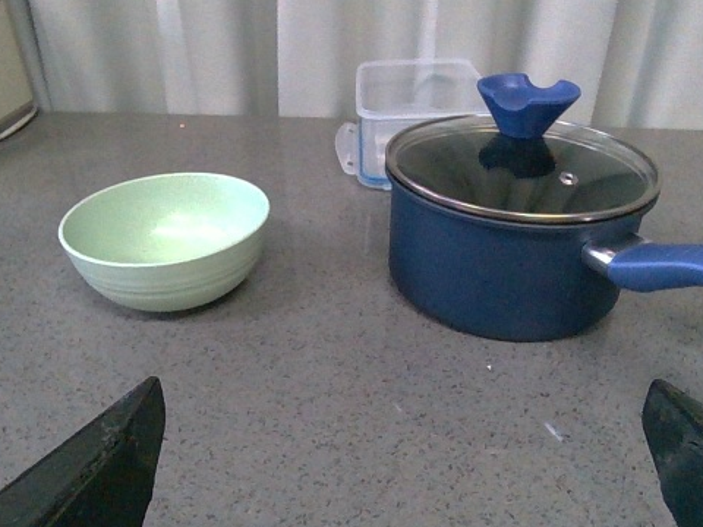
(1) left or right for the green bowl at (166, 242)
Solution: Left.
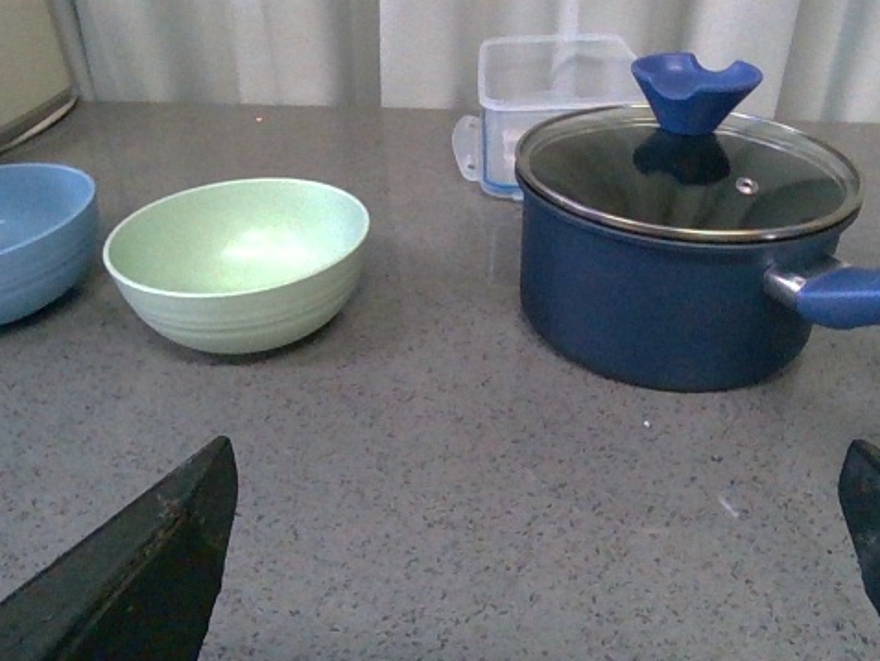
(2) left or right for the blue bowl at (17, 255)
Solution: Left.
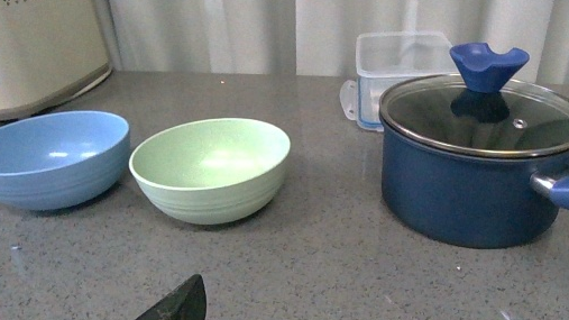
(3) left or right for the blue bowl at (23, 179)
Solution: Left.
